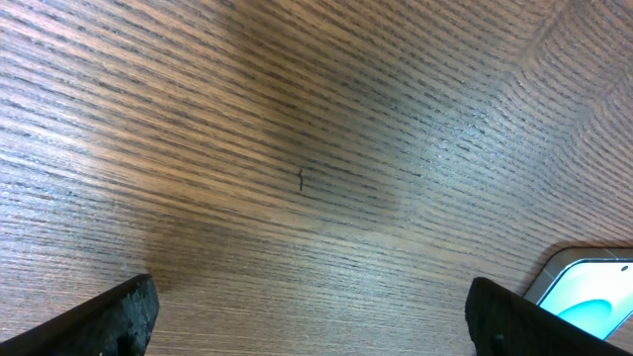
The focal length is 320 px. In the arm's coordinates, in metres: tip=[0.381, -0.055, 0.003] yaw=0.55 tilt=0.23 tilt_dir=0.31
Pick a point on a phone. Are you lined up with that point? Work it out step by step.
Phone: at (581, 290)
Going straight down, the gripper lands at: (304, 258)
Offset right in the image ≈ 0.126 m
Offset up in the image ≈ -0.036 m
Image right, in the arm's axes = (cos(yaw), sin(yaw)) = (cos(0.55), sin(0.55)) = (0.853, 0.523)
Image up, in the arm's axes = (-sin(yaw), cos(yaw)) = (-0.523, 0.853)
Move = offset right × image right + offset up × image up = 0.126 × (0.853, 0.523) + (-0.036) × (-0.523, 0.853) = (0.126, 0.035) m
Target = tip + move = (0.381, -0.055) + (0.126, 0.035) = (0.507, -0.020) m
Distance to move = √(0.126² + 0.035²) = 0.131 m
Lined up (within 0.02 m)? 0.131 ≥ 0.02, so no
